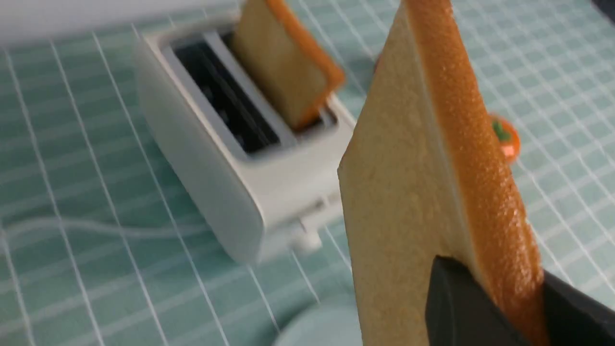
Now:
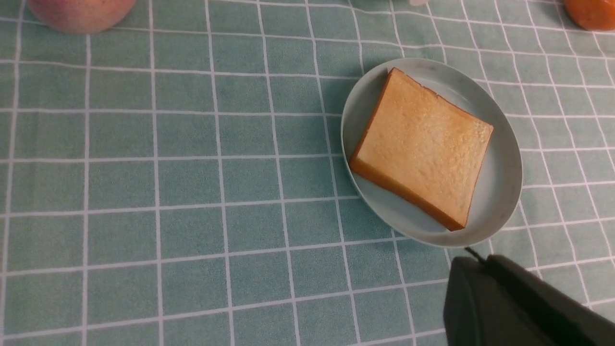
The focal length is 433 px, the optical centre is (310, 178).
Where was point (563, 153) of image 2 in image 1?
hidden
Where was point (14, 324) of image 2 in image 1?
out of view
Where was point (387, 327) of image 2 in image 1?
out of view
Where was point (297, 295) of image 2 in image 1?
out of view
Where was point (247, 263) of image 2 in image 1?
out of view
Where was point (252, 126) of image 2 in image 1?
out of view
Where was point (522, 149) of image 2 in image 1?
hidden
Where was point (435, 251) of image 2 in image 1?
out of view
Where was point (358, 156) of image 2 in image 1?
out of view
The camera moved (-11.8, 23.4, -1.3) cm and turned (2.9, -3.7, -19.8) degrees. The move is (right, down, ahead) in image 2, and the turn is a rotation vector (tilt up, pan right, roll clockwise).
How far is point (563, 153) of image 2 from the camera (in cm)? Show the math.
Match in image 1: hidden, so can't triangulate
Depth ≈ 50.4 cm
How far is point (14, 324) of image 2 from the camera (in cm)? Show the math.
Match in image 1: out of view, so can't triangulate
Depth ≈ 26.7 cm
